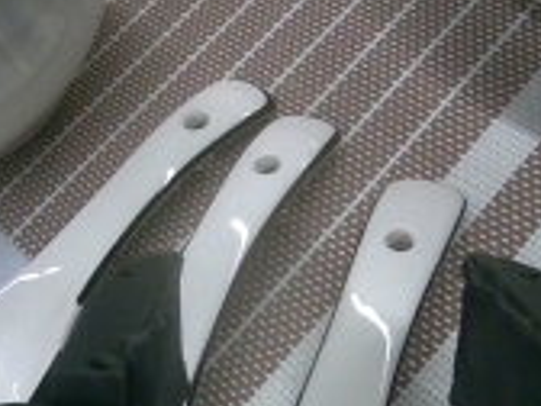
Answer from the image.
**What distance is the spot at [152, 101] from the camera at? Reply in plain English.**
I'd say 18.6 centimeters.

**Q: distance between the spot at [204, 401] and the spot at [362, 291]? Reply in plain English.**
~4.1 centimeters

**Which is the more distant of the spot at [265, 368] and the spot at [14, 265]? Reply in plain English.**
The spot at [14, 265].

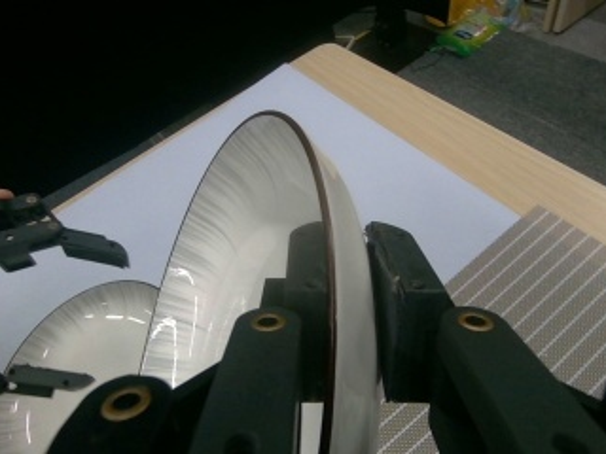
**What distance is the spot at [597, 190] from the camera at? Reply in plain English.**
I'd say 40.2 centimeters.

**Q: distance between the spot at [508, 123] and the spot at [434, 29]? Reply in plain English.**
~62.6 centimeters

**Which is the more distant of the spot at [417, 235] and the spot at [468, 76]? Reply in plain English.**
The spot at [468, 76].

